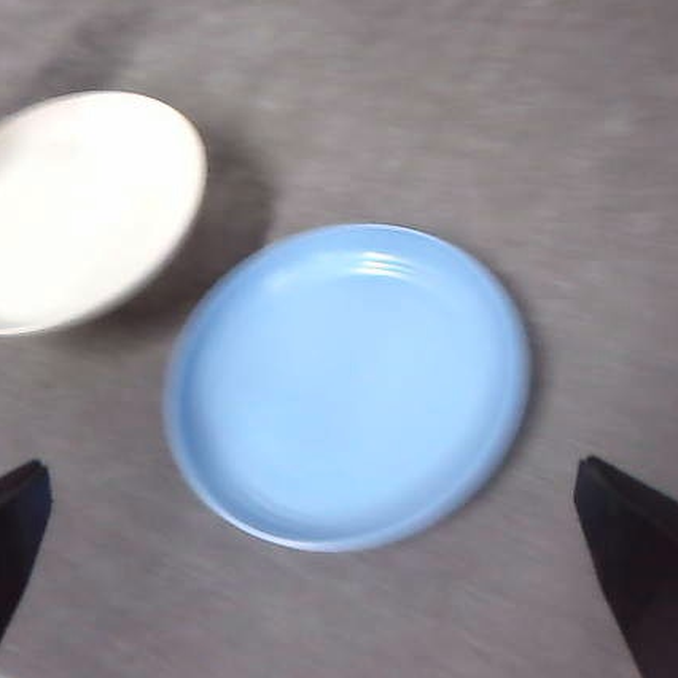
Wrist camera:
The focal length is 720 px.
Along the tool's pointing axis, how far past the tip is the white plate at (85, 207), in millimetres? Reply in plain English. Along where the gripper points, the separation between its tips and the white plate at (85, 207) is 397 mm.
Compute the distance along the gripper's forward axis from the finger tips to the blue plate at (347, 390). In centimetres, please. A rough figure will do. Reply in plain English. Projected onto the approach axis, the distance from the fingertips to the blue plate at (347, 390) comes to 27 cm.
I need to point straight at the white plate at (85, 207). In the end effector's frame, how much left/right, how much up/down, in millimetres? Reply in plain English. The alignment correction needed for the white plate at (85, 207) in the end effector's frame is 161 mm to the left and 45 mm down.
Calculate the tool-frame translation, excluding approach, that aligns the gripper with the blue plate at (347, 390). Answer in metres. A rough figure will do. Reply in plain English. The in-plane displacement from the gripper axis to the blue plate at (347, 390) amounts to 0.02 m to the right and 0.12 m down.
